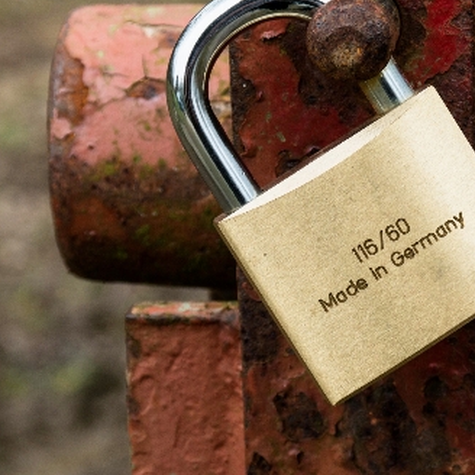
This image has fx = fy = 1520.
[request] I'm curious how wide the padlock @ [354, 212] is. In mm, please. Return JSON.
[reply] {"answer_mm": 61}
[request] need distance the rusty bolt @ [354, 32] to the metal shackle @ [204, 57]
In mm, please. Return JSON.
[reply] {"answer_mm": 39}
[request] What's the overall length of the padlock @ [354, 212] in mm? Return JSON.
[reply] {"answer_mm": 96}
